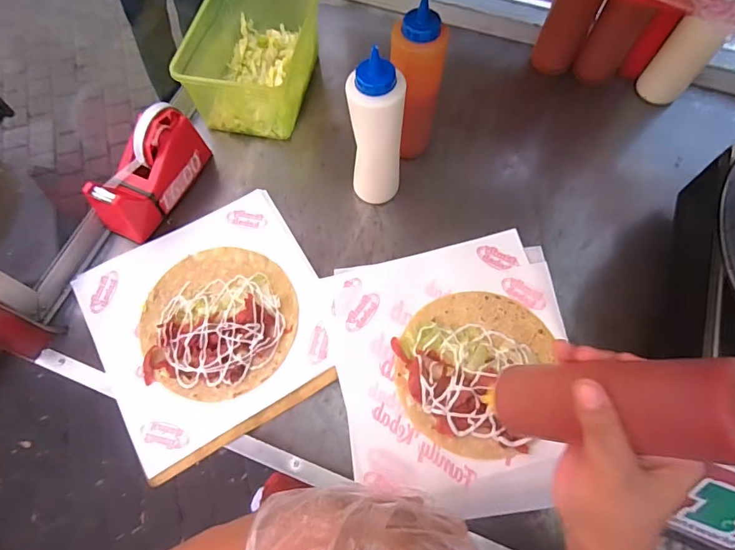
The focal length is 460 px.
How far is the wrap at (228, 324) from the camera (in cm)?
51.5
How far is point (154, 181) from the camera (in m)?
0.531
